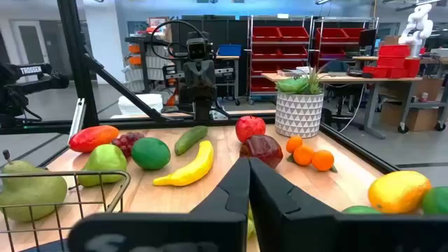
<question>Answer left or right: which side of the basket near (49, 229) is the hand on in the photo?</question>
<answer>right</answer>
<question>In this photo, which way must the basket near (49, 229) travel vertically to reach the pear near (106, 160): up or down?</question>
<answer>up</answer>
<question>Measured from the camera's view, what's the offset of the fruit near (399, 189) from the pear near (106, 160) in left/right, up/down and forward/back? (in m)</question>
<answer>0.476 m right, 0.032 m down, 0.077 m back</answer>
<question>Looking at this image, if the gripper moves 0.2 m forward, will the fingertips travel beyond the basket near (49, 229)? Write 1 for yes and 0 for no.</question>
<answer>1</answer>
